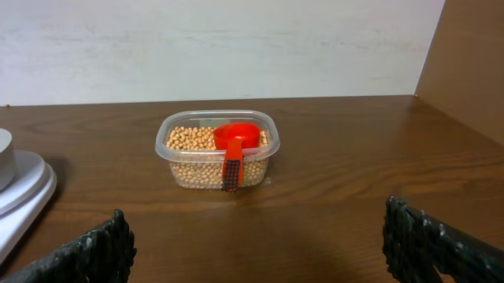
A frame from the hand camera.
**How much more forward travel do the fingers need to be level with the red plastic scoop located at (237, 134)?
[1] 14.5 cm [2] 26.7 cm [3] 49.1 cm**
2

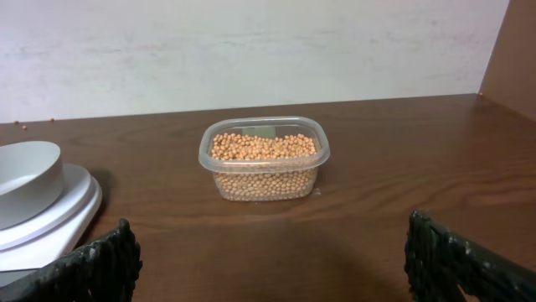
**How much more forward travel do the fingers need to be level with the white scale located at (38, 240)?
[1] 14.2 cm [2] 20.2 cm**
1

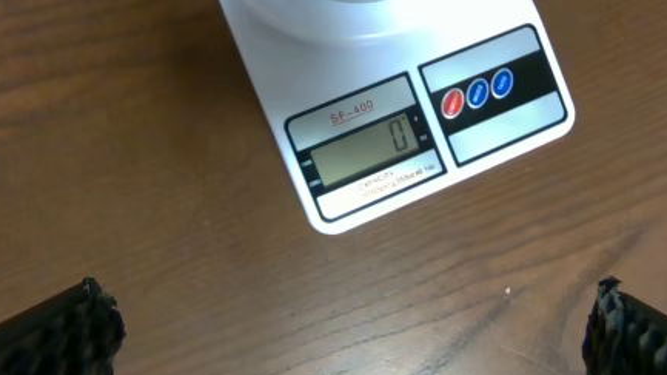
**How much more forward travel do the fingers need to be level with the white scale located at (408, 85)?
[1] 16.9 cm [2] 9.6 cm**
1

